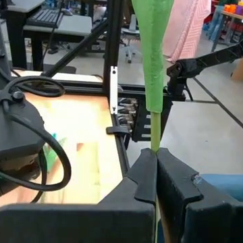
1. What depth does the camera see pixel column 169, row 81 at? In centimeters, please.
77.7
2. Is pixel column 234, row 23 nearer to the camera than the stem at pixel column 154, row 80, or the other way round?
stem at pixel column 154, row 80
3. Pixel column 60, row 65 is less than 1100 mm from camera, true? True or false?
True
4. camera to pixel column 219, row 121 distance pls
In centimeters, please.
254.9
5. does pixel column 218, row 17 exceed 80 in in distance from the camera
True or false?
True
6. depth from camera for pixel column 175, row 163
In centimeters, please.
8.6
